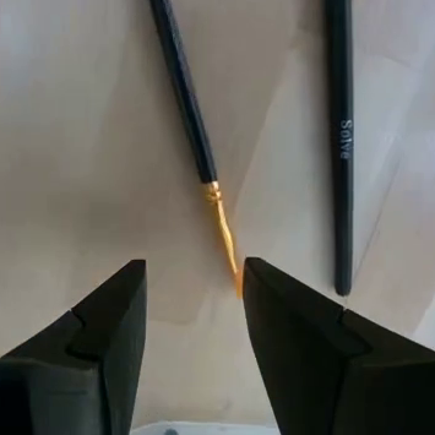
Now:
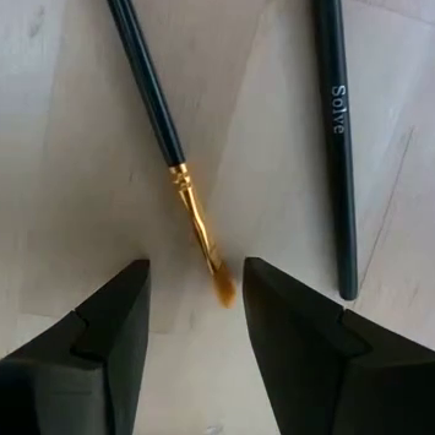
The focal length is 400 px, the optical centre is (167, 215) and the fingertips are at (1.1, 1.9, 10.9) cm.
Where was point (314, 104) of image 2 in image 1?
[325, 134]
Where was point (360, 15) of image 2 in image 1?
[365, 64]
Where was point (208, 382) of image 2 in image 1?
[222, 367]
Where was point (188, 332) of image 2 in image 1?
[208, 324]
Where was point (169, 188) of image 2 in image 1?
[202, 201]
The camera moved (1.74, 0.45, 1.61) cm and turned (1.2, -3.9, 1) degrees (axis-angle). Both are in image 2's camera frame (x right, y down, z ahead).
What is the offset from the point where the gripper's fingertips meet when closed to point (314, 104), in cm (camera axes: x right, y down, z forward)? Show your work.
Same point in image 1: (325, 134)
Lens distortion: small
Corrected for the turn = (325, 134) rotated by (-1.2, 3.9, -1) degrees = (355, 137)
Parallax in x = 355 - 314 = 41 px
Pixels from centre = 355 - 167 = 188 px
Depth = (focal length × move right - pixels from centre × move ahead) / parallax = (400 × 1.74 - 188 × 1.61) / 41 = (696 - 302.68) / 41 = 393.32 / 41 = 9.6 cm
Right of the camera = (x - centre x) × depth / focal length = (314 - 167) × 9.6 / 400 = 3.5 cm
Down from the camera = (y - centre y) × depth / focal length = (104 - 215) × 9.6 / 400 = -2.7 cm
Offset = (right, down, depth) - fingertips = (3.5, -2.7, 9.6) - (1.1, 1.9, 10.9) = (2.4, -4.6, -1.3) cm
Between the fingers? no
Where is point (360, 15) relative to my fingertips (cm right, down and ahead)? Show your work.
Same point in image 1: (365, 64)
Lens distortion: small
Corrected for the turn = (365, 64) rotated by (-1.2, 3.9, -1) degrees = (396, 64)
Parallax in y = 64 - 15 = 49 px
Pixels from centre = 64 - 215 = -151 px
Depth = (focal length × move down - pixels from centre × move ahead) / parallax = (400 × 0.45 - (-151) × 1.61) / 49 = (180 - (-243.11)) / 49 = 423.11 / 49 = 8.6 cm
Right of the camera = (x - centre x) × depth / focal length = (360 - 167) × 8.6 / 400 = 4.1 cm
Down from the camera = (y - centre y) × depth / focal length = (15 - 215) × 8.6 / 400 = -4.3 cm
Offset = (right, down, depth) - fingertips = (4.1, -4.3, 8.6) - (1.1, 1.9, 10.9) = (3.0, -6.2, -2.3) cm
Between the fingers? no
